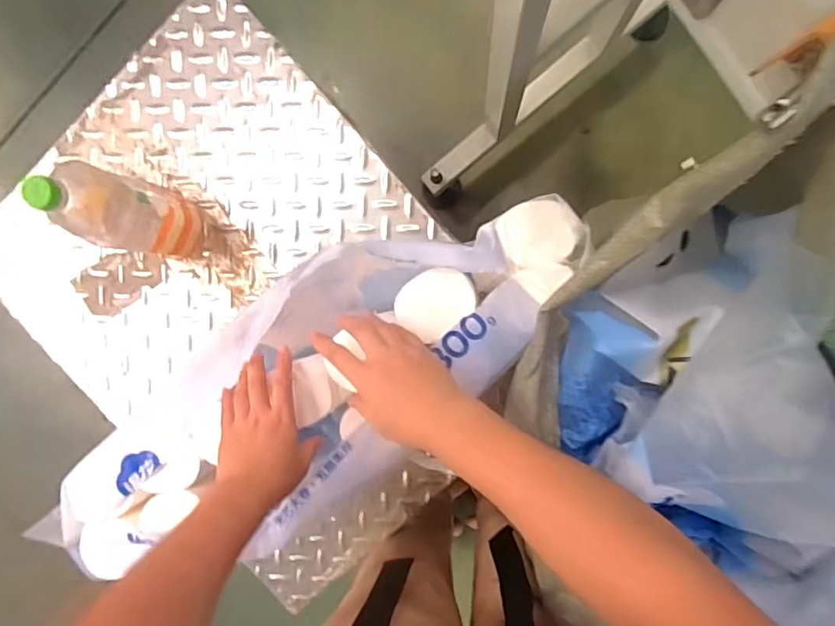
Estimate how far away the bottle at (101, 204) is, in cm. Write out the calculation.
Opposite edges: (21, 182), (204, 240)
Real span ≈ 20.6 cm
Apparent span = √((204 − 21)² + (240 − 182)²) = 192 px
Focal length ≈ 560 px
Distance from the camera = focal length × real span ÷ apparent span = 560 × 20.6 ÷ 192 = 60.1 cm
